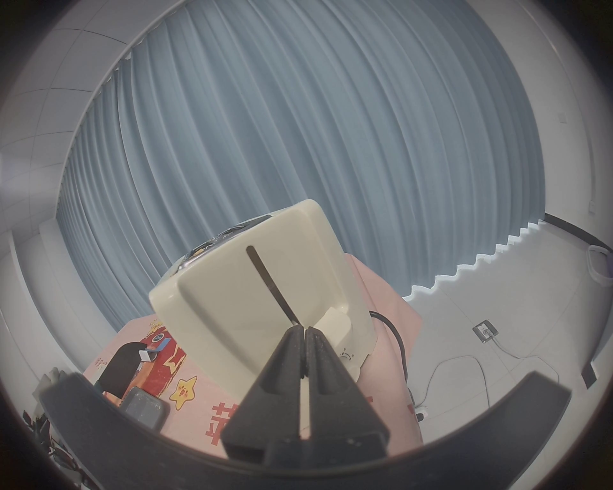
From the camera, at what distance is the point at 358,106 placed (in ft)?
1.99

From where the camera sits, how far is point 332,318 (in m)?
0.11

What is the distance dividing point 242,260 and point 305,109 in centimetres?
85.5

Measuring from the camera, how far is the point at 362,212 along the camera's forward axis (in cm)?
83.0

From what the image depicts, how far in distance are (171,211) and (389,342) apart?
46.94 inches

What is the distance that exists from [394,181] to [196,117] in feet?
3.61

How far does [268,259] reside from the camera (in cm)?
8.7

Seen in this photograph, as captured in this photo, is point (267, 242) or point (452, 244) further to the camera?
point (452, 244)

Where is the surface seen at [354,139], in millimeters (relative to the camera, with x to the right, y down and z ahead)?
(224, -495, 686)

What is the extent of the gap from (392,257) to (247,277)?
1014mm

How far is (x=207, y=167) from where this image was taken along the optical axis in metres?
0.75

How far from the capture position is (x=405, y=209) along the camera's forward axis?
2.699 feet

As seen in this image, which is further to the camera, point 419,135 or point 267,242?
point 419,135

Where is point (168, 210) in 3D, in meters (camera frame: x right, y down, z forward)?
(-0.851, -0.212, 0.830)

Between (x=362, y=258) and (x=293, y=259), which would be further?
(x=362, y=258)

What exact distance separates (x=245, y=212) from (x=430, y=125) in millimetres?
1067

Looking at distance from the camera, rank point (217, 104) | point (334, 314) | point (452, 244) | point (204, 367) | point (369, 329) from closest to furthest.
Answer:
point (204, 367), point (334, 314), point (369, 329), point (217, 104), point (452, 244)

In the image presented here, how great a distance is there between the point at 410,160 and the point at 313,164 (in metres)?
0.49

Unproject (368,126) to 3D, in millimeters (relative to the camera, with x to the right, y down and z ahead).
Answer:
(292, -557, 648)

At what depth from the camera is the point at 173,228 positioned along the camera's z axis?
91.5 centimetres

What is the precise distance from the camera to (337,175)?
75.4 cm

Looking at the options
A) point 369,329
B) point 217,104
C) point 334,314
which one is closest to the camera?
point 334,314

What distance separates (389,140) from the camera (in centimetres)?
67.0
